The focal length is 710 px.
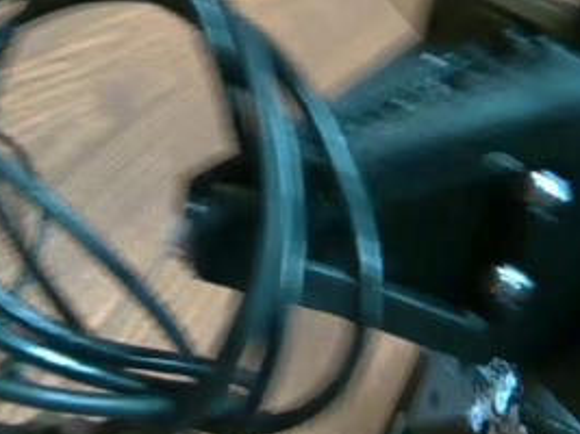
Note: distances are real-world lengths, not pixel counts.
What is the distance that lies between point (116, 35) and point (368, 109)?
44.2cm

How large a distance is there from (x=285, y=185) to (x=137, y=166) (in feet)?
1.248

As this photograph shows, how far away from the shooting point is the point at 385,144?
0.128m

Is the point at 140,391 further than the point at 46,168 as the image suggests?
No

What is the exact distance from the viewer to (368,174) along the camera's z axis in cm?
12.9

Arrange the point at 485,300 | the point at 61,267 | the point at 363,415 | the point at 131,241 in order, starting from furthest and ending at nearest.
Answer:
the point at 363,415, the point at 131,241, the point at 61,267, the point at 485,300

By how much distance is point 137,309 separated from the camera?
1.422 ft

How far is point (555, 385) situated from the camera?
156 millimetres

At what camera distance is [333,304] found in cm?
14.0

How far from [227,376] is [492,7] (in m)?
0.100

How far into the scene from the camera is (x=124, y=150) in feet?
1.594

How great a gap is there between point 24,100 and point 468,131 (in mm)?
382

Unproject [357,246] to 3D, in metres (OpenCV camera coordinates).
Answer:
(0.011, 0.005, 0.132)

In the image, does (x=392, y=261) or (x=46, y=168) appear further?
(x=46, y=168)

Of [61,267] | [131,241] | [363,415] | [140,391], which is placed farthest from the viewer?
[363,415]

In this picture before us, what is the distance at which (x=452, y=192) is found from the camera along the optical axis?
138 millimetres

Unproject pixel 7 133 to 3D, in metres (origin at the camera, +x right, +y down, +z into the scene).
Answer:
(-0.178, -0.052, 0.423)

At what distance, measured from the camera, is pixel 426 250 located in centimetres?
14.4

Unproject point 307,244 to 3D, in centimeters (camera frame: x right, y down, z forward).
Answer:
(0.3, 0.5, 13.4)

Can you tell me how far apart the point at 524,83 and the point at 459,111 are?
1.4cm

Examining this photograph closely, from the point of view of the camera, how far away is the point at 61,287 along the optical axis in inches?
15.83

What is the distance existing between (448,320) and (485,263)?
13mm

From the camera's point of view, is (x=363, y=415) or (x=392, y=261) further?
(x=363, y=415)
